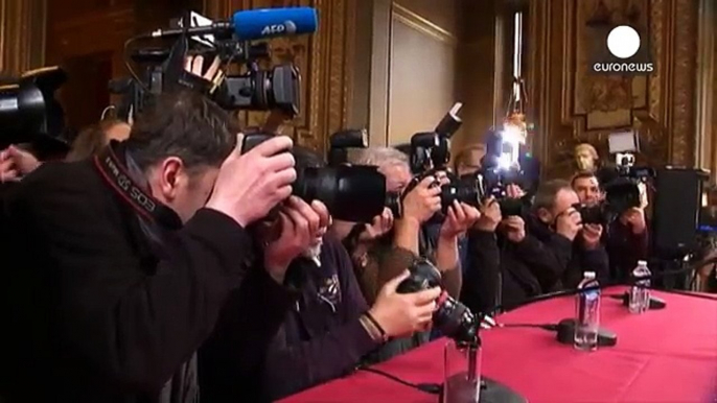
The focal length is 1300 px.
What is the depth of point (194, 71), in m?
2.858
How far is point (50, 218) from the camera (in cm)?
258.4
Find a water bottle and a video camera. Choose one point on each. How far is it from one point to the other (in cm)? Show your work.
Water bottle: at (587, 313), depth ≈ 355.9 cm
Video camera: at (229, 53), depth ≈ 291.6 cm
Difference across the image ≈ 112.0 cm
Depth difference = 355.9 - 291.6 = 64.3 cm
Straight-line distance = sqrt(difference across the image^2 + depth difference^2) = sqrt(112.0^2 + 64.3^2) = 129.1 cm
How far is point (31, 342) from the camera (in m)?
2.634
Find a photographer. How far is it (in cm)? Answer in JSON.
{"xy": [403, 237], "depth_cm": 391.9}
